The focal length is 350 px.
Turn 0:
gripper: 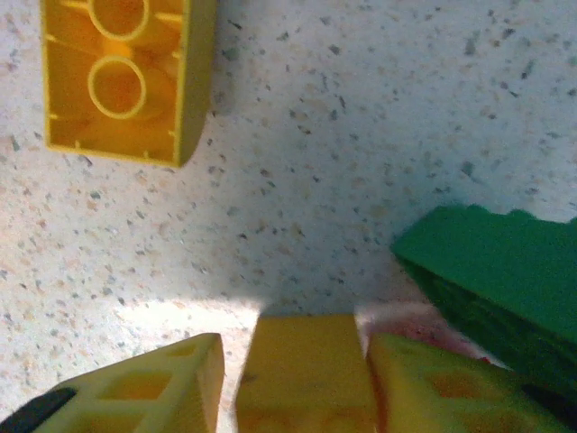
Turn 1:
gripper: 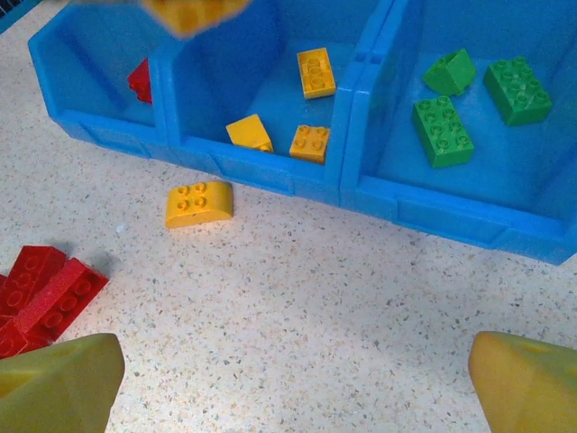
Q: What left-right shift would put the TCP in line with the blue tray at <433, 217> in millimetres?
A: 98 millimeters right.
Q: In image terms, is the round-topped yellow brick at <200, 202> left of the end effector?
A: Yes.
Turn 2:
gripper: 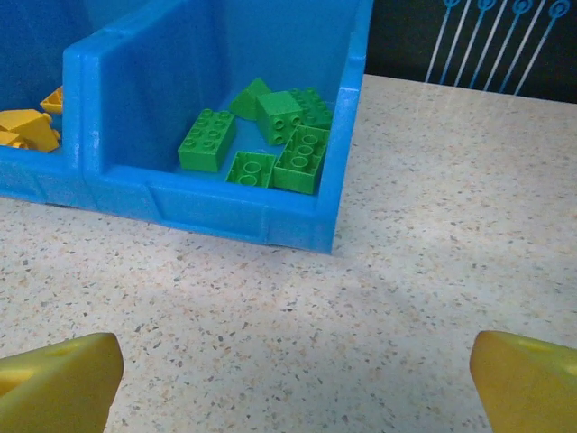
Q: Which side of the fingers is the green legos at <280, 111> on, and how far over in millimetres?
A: About 11 millimeters left.
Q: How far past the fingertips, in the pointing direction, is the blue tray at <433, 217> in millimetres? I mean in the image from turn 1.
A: About 155 millimeters.
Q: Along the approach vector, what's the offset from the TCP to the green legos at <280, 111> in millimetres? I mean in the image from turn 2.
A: Roughly 247 millimeters.
